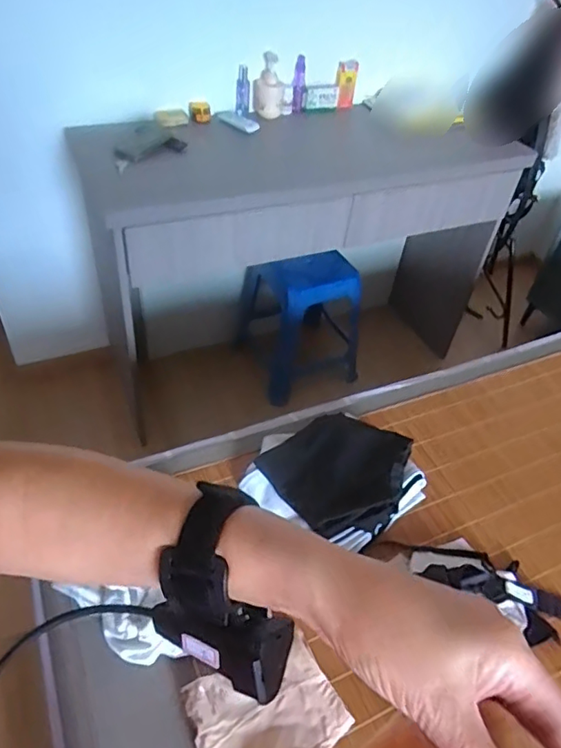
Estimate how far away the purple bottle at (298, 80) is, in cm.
155.1
